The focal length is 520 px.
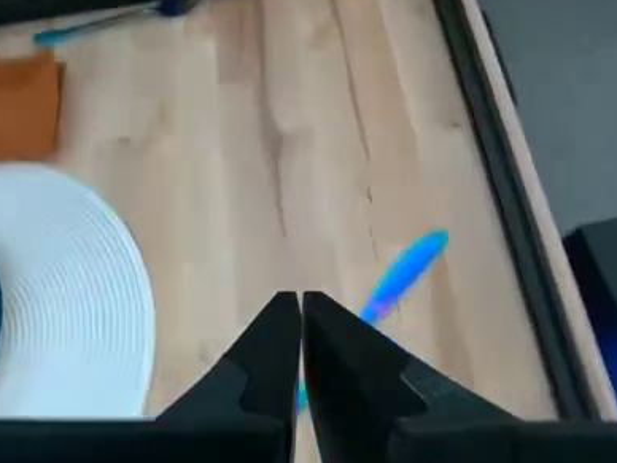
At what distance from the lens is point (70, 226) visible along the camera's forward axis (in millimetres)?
449

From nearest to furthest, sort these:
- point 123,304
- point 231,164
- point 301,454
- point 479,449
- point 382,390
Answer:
point 479,449
point 382,390
point 301,454
point 123,304
point 231,164

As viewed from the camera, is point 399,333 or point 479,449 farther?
point 399,333

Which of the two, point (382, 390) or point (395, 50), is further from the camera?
point (395, 50)

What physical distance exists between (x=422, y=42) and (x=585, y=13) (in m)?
1.20

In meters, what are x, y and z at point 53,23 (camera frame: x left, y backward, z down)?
(0.285, -0.540, -0.233)

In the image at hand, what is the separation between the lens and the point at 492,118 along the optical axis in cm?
48.1

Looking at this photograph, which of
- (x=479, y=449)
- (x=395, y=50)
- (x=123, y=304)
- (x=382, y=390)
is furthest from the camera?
(x=395, y=50)

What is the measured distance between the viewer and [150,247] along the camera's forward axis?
1.452 feet

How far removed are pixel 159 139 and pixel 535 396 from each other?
383mm

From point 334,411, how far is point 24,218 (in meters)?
0.46

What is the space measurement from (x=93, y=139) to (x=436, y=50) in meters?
0.35

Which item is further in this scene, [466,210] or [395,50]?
[395,50]

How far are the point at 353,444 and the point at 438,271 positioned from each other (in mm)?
379

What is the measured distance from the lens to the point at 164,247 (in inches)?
17.44

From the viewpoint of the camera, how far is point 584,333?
1.354ft

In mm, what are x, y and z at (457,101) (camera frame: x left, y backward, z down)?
(-137, -499, -122)

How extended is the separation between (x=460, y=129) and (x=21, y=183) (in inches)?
16.36

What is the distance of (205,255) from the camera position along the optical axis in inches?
17.35

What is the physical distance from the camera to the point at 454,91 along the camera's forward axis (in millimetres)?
503

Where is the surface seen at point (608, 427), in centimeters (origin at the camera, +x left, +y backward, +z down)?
(-2.0, -3.7, 1.3)

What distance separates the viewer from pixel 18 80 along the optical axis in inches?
19.75

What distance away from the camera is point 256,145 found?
482 mm
